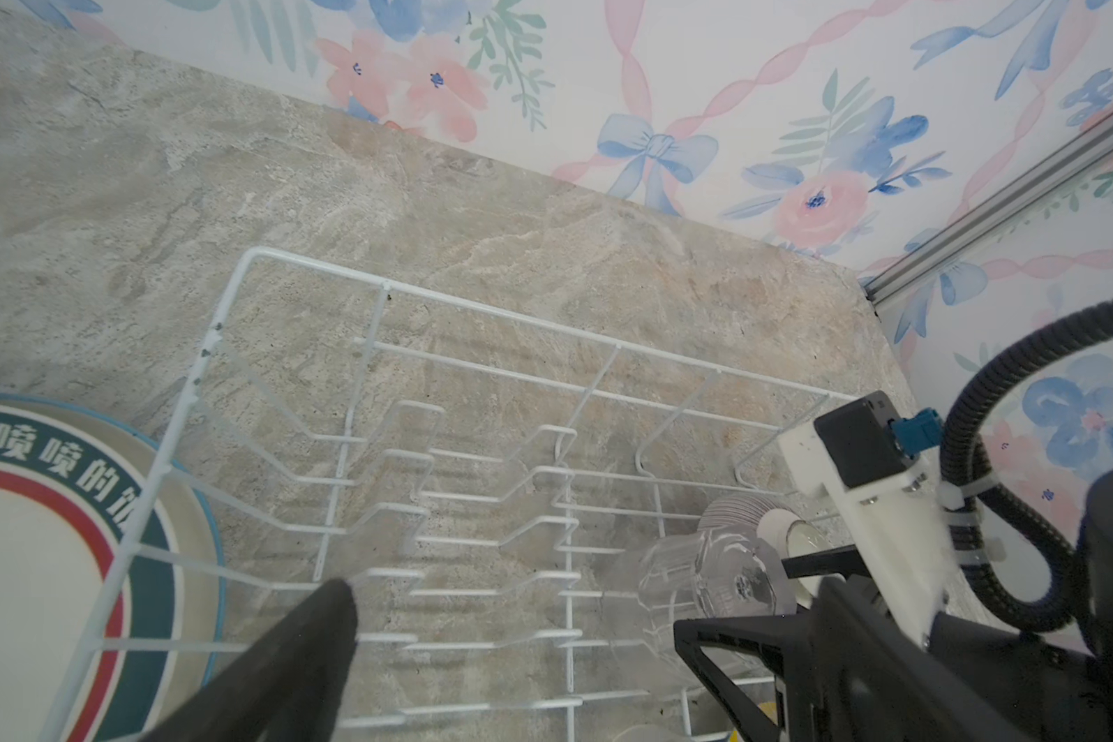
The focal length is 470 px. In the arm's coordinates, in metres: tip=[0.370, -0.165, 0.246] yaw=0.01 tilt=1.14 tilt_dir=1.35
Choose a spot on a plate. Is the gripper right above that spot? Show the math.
Plate: pixel (33, 470)
Where the gripper would land: (398, 666)
Error right in the picture ≈ -0.175 m
Error up in the picture ≈ 0.066 m
Picture right, in the arm's axes = (cos(yaw), sin(yaw)) = (cos(0.01), sin(0.01)) = (1.000, 0.010)
Picture up, in the arm's axes = (-sin(yaw), cos(yaw)) = (-0.010, 1.000)
Move = error right × picture right + error up × picture up = -0.175 × (1.000, 0.010) + 0.066 × (-0.010, 1.000) = (-0.176, 0.064) m
Target = tip + move = (0.370, -0.165) + (-0.176, 0.064) = (0.194, -0.101) m
Distance to move = √((-0.176)² + 0.064²) = 0.187 m
Lined up (within 0.02 m)? 0.187 ≥ 0.02, so no
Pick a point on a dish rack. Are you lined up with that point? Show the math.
Dish rack: pixel (434, 447)
Where the gripper would land: (398, 666)
Error right in the picture ≈ -0.002 m
Error up in the picture ≈ 0.121 m
Picture right, in the arm's axes = (cos(yaw), sin(yaw)) = (cos(0.01), sin(0.01)) = (1.000, 0.010)
Picture up, in the arm's axes = (-sin(yaw), cos(yaw)) = (-0.010, 1.000)
Move = error right × picture right + error up × picture up = -0.002 × (1.000, 0.010) + 0.121 × (-0.010, 1.000) = (-0.003, 0.121) m
Target = tip + move = (0.370, -0.165) + (-0.003, 0.121) = (0.367, -0.044) m
Distance to move = √((-0.003)² + 0.121²) = 0.121 m
Lined up (within 0.02 m)? 0.121 ≥ 0.02, so no
